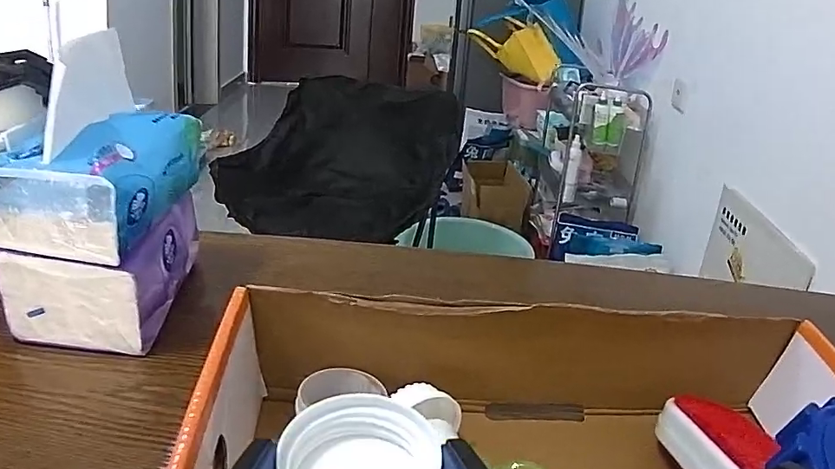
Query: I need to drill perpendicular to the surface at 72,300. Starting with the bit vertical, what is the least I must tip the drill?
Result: Roughly 89 deg.
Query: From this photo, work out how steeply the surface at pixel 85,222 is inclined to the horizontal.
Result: Roughly 90 deg.
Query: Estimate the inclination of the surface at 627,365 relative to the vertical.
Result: Roughly 1 deg.
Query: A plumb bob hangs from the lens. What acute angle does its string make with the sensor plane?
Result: Roughly 24 deg.
